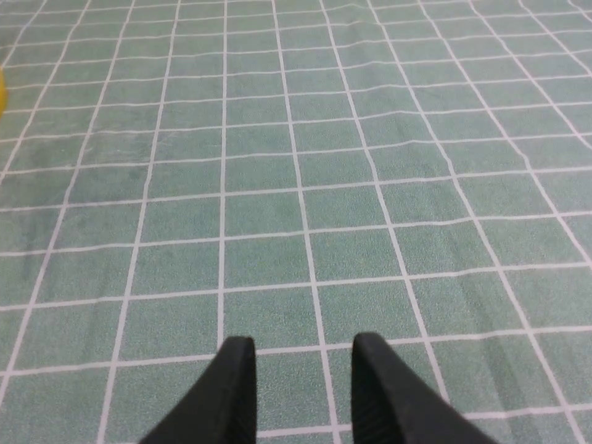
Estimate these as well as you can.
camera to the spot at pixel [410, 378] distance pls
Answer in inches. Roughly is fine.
4 in

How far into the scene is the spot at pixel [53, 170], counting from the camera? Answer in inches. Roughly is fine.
14 in

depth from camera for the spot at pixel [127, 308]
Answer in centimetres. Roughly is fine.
28 cm

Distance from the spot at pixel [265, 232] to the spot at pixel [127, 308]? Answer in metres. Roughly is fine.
0.09 m

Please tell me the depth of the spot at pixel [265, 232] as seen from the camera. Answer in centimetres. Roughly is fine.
32 cm

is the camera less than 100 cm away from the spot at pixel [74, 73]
yes

